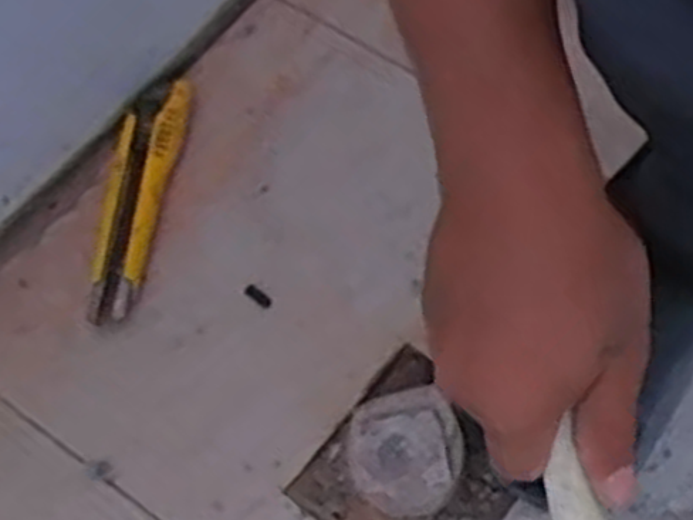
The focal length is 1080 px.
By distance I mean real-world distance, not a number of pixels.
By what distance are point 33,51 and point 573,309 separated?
377 mm

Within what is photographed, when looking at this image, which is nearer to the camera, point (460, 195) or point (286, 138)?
point (460, 195)

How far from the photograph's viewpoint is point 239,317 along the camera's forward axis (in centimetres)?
63.2

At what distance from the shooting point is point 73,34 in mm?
650

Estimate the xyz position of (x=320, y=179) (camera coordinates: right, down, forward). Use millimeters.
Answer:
(-14, -47, 665)

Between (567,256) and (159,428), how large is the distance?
0.302m

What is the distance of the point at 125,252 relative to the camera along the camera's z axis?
0.652m

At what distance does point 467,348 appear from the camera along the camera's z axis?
1.292 ft

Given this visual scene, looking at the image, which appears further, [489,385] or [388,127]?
[388,127]

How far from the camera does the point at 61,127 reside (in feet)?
2.226

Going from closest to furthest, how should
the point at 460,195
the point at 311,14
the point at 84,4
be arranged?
the point at 460,195 < the point at 84,4 < the point at 311,14

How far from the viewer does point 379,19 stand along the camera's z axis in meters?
0.711

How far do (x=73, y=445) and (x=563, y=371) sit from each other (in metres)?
0.323

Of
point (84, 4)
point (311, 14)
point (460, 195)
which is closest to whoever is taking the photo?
point (460, 195)

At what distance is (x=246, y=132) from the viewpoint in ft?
2.266

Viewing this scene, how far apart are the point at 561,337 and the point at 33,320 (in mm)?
387

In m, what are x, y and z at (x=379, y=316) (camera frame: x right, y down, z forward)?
(0.019, 0.031, 0.605)

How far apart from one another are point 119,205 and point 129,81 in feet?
0.279

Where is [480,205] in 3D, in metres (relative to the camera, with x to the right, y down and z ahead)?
(0.047, -0.019, 0.380)

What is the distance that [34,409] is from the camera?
0.632 metres

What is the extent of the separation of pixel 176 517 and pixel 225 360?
91 mm

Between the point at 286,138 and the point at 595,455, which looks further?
the point at 286,138

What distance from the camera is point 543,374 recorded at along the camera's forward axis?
15.32 inches
